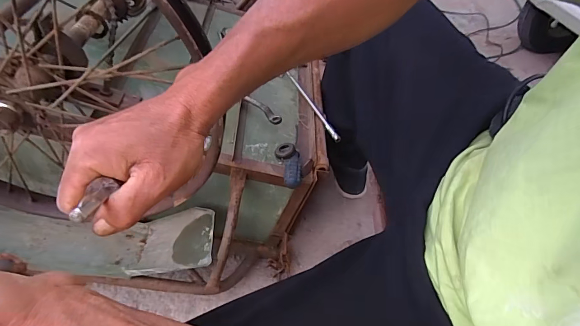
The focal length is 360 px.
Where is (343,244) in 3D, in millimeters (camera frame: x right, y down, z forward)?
(136, 206, 908)

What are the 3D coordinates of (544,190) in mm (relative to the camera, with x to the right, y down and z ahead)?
(165, 18, 233)

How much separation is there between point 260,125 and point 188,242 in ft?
0.896

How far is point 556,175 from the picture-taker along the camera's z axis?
0.744ft

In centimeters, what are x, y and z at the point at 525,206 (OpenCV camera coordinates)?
(15.9, 3.0, 24.4)

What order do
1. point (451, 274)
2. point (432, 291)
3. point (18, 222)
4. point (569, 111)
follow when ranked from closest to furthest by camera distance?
point (569, 111) < point (451, 274) < point (432, 291) < point (18, 222)

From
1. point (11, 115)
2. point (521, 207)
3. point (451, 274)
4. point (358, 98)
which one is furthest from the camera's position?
point (358, 98)

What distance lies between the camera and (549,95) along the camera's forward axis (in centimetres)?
28.2

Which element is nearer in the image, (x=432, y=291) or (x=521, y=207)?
(x=521, y=207)

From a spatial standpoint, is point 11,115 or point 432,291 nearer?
point 432,291

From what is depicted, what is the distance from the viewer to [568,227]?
216 mm

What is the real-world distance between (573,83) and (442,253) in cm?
17.4

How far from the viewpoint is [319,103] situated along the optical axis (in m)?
0.838

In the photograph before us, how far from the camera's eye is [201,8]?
1024 millimetres

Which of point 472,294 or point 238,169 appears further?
point 238,169

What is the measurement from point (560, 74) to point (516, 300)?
167mm

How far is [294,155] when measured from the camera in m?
0.694

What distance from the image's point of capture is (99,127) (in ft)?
0.823

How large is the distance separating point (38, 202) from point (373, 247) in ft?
1.923

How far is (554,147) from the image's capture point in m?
0.228

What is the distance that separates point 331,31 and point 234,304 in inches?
10.38

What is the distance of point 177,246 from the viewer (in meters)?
0.698

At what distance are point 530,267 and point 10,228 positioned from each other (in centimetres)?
83.2
